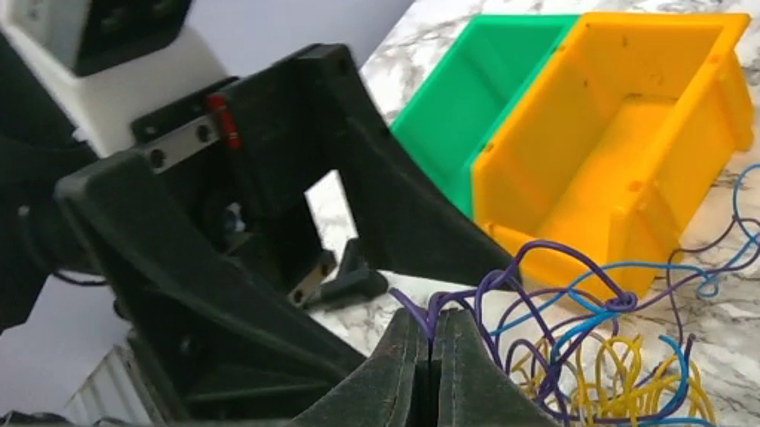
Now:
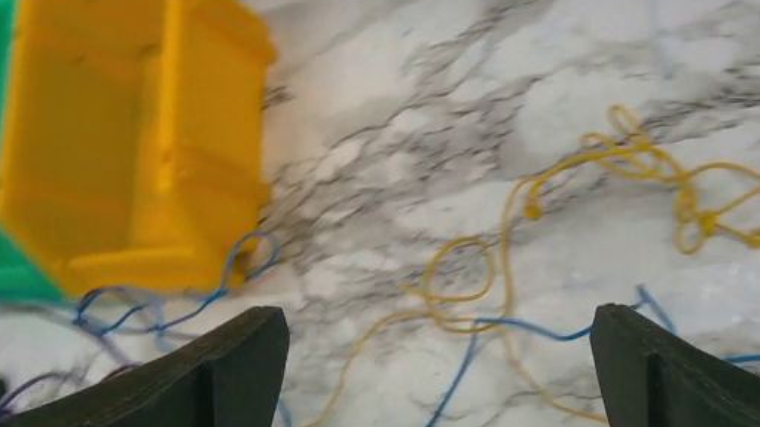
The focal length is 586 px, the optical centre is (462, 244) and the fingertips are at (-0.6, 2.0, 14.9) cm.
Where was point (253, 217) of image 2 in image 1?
[654, 271]
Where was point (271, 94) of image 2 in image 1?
[726, 177]
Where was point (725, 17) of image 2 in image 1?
out of view
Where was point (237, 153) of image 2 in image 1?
[678, 212]
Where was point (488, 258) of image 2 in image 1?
out of view
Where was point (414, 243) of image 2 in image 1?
out of view
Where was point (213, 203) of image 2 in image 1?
[640, 241]
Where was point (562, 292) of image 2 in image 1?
out of view
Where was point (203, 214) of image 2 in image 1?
[630, 246]
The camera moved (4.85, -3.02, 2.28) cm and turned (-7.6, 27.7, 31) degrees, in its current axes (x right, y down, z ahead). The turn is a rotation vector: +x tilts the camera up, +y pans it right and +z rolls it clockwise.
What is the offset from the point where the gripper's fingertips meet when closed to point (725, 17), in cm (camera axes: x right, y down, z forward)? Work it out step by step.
In image 1: out of view, so can't triangulate
Depth ≈ 27.0 cm
Right of the camera ≈ 12.3 cm
Down from the camera ≈ -10.6 cm
From the fingertips = (right, down, depth) - fingertips = (12.3, -10.6, 27.0) - (-0.6, 2.0, 14.9) = (12.9, -12.6, 12.1) cm
Would closing now pinch that exact spot? no
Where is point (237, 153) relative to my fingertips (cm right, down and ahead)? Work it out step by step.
In image 1: (678, 212)
Lens distortion: small
With the camera's turn undone = (678, 212) rotated by (7.6, -27.7, -31) degrees = (333, 108)
Parallax in x = 333 - 237 = 96 px
Pixels from centre = 333 - 462 = -129 px
Depth = (focal length × move right - pixels from centre × move ahead) / parallax = (586 × 4.85 - (-129) × 2.28) / 96 = (2842.1 - (-294.12)) / 96 = 3136.22 / 96 = 32.7 cm
Right of the camera = (x - centre x) × depth / focal length = (237 - 462) × 32.7 / 586 = -12.6 cm
Down from the camera = (y - centre y) × depth / focal length = (153 - 244) × 32.7 / 586 = -5.1 cm
From the fingertips = (right, down, depth) - fingertips = (-12.6, -5.1, 32.7) - (-0.6, 2.0, 14.9) = (-12.0, -7.1, 17.8) cm
Would closing now pinch that exact spot? no
